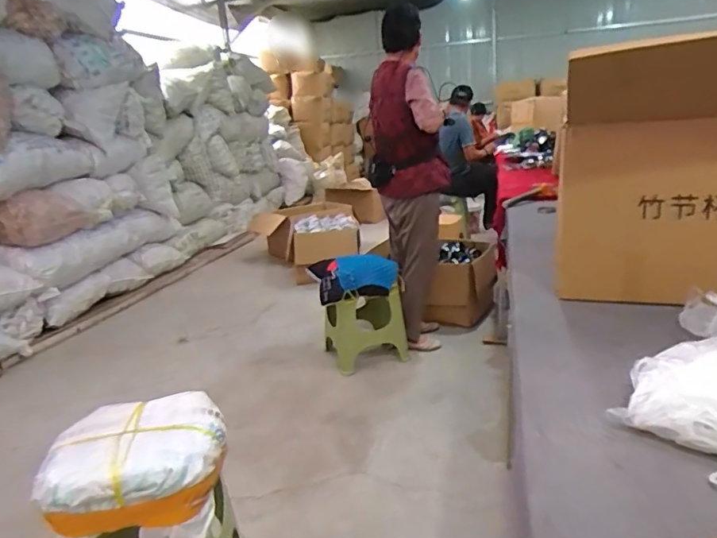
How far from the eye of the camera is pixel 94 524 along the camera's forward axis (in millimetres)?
1110

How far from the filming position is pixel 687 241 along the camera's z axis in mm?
1074

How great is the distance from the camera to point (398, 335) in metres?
2.67

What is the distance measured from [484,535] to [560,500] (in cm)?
103.7

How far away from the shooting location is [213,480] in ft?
3.90

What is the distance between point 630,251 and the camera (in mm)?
1131

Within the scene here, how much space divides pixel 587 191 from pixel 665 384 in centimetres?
52.8

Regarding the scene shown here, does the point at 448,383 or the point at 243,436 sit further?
the point at 448,383

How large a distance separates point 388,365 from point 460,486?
1008 mm

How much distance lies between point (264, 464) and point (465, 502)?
729mm

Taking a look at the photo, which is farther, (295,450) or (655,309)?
(295,450)

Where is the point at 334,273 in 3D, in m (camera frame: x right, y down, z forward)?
(-0.111, 0.023, 2.456)

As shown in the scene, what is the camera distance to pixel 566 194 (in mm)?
1114

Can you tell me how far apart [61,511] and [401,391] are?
148.6 cm

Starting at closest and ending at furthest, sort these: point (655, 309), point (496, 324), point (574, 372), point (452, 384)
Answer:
point (574, 372)
point (655, 309)
point (452, 384)
point (496, 324)

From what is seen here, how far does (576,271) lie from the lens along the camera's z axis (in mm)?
1197

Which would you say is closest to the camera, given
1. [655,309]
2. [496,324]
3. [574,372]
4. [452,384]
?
[574,372]

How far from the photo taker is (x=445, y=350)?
2.63m

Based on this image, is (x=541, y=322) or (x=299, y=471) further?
(x=299, y=471)

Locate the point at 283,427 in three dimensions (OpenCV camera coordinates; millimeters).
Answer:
(-302, 641, 2128)

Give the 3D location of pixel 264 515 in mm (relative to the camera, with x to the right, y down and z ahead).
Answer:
(-276, 726, 1552)

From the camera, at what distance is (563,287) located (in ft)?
4.01

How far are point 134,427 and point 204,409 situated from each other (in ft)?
0.52
